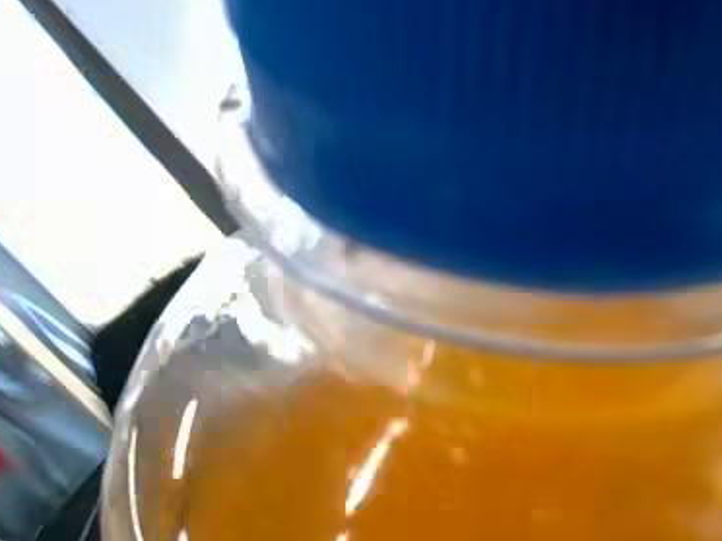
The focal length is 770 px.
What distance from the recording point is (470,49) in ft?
0.386

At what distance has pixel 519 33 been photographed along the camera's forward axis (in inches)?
4.52

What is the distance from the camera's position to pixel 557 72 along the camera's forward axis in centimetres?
11.3

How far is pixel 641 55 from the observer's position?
4.38 inches

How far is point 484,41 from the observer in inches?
4.60
